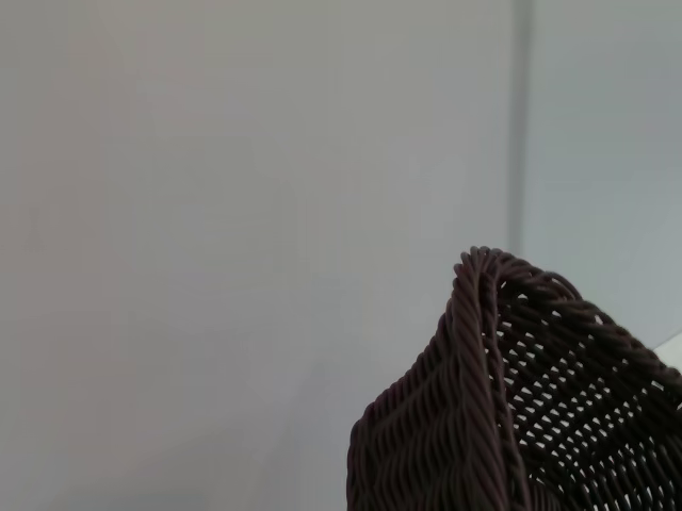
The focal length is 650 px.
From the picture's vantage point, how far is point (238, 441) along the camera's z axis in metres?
0.352

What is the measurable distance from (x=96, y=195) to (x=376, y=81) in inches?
5.92

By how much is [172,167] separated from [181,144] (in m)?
0.011

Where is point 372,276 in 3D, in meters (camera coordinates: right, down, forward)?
(0.022, 0.010, 0.377)

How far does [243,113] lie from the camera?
1.003 feet

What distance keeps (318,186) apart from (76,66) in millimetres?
129

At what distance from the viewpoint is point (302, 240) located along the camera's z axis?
0.341m

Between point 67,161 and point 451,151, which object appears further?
point 451,151

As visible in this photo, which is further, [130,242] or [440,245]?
[440,245]

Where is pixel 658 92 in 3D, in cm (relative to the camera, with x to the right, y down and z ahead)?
(22.5, -11.6, 45.5)

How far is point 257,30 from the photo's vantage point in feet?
0.977

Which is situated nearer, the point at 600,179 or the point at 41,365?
the point at 41,365

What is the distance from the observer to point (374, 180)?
14.13 inches

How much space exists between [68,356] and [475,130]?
0.253 meters

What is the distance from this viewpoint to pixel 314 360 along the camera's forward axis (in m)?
0.367

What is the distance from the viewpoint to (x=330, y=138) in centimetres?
33.5

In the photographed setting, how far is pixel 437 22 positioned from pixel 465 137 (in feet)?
0.240

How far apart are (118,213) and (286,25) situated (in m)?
0.115

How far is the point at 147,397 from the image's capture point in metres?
0.316

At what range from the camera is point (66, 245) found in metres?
0.276

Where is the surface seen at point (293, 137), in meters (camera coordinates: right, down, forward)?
(-0.020, -0.060, 0.323)
